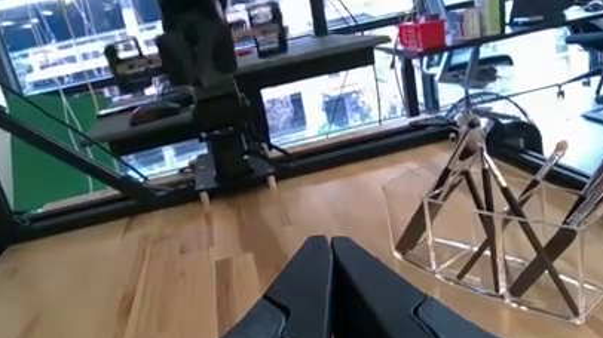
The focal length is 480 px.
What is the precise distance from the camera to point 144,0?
128.63 inches

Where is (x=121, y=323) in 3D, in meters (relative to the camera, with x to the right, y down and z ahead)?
(-0.175, 0.150, 0.458)

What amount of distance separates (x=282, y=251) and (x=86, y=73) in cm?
327.0

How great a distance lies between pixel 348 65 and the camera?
3.922ft

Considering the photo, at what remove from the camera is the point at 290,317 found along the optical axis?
0.220ft

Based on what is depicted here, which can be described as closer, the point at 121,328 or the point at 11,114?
the point at 121,328

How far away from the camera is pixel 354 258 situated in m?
0.091

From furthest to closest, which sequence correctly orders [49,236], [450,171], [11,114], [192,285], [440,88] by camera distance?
[440,88] > [49,236] > [11,114] > [192,285] > [450,171]

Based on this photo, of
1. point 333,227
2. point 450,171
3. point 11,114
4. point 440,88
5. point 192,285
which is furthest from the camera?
point 440,88

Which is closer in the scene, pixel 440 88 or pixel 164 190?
pixel 164 190

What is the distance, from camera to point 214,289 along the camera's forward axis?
48.7 cm

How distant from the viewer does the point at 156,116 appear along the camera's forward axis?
3.648 ft

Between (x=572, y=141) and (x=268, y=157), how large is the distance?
270.3cm

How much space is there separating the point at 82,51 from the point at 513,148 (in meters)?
3.305

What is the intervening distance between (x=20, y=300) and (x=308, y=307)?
23.01 inches

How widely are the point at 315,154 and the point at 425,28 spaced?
171.5cm

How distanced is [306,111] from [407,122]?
238.1 cm

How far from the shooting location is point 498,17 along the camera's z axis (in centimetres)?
230.2

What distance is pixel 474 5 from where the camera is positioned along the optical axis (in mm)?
2337

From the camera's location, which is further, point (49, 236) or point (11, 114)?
point (49, 236)

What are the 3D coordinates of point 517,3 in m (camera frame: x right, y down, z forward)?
(1.096, -0.841, 2.464)

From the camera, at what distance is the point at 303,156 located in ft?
2.663

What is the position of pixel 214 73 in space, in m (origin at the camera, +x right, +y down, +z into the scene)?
(-0.085, -0.093, 0.468)
